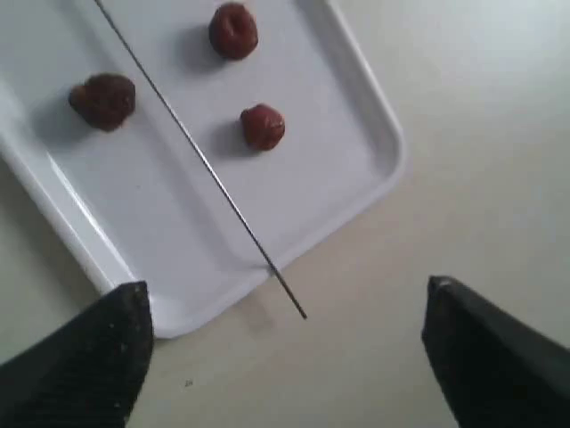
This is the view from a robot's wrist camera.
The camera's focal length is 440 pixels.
[request] Horizontal alignment with the tray at (135,205) requires moving which way, left or right?
[reply] Left
[request] Does the TCP fall short of the tray at (135,205) after 5 centimetres along its heading?
[reply] Yes
